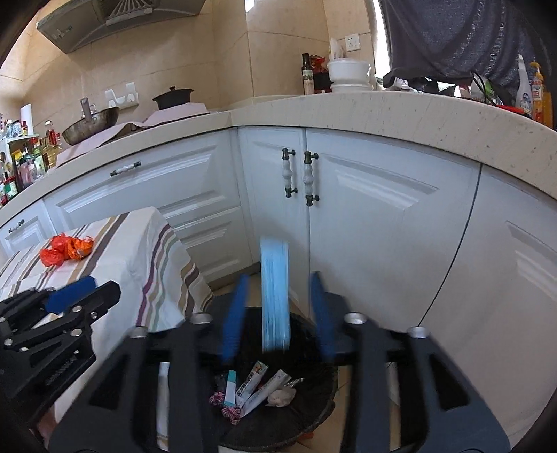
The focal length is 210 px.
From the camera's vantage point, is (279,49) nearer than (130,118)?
Yes

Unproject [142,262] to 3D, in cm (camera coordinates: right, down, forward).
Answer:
(-22.0, 6.1, 29.2)

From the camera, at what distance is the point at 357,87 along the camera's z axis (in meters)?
0.655

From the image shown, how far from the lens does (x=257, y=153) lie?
644 mm

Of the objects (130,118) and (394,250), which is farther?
(130,118)

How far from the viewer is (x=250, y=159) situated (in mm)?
705

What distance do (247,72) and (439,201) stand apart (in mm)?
848

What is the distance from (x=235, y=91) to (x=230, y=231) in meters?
0.671

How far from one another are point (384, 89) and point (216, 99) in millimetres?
927

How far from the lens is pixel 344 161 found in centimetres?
35.2

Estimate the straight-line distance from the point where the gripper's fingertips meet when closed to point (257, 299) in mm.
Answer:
850

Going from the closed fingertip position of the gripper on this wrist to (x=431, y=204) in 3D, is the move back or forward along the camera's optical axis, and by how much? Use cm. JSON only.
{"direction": "forward", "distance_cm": 10.3}

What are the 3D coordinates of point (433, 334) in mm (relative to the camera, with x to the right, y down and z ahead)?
(268, 190, 263)

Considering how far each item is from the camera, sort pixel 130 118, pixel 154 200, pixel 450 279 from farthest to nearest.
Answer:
pixel 130 118 > pixel 154 200 > pixel 450 279

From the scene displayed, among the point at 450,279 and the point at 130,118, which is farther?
the point at 130,118

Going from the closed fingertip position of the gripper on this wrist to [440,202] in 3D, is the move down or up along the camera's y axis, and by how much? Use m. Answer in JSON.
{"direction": "up", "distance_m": 0.065}

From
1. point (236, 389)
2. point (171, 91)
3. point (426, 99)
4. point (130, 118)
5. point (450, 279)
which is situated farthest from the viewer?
point (130, 118)

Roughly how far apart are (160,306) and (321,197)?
1.236 feet

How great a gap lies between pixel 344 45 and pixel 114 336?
1219mm

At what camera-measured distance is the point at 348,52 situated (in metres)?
0.723

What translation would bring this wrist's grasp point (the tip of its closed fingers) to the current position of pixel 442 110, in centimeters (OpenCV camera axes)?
(16.8, -15.5, 2.1)

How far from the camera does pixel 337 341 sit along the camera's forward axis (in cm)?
6.8

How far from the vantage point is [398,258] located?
31.0 cm

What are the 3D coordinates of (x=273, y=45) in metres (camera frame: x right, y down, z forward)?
(-0.025, -0.762, 0.678)

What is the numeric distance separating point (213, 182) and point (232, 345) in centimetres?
75.7

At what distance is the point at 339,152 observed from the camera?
35.3 cm

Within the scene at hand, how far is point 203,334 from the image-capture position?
7.1 cm
